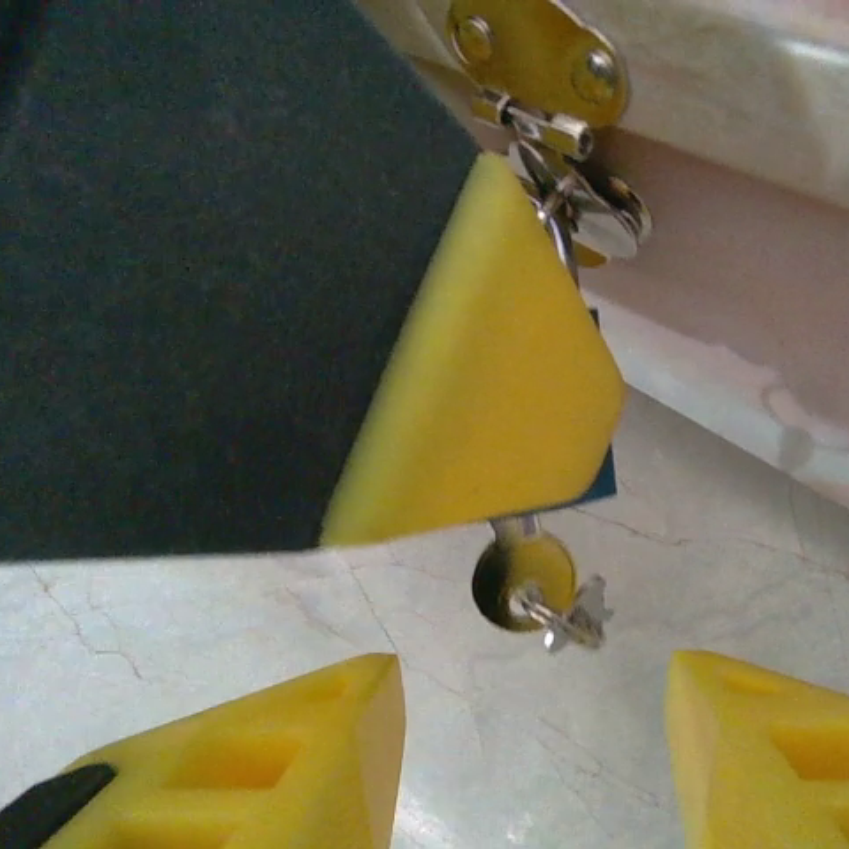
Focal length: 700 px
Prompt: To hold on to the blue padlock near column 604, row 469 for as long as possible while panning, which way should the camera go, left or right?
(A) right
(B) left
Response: (A)

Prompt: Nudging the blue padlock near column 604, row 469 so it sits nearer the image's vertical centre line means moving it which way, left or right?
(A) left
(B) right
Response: (A)

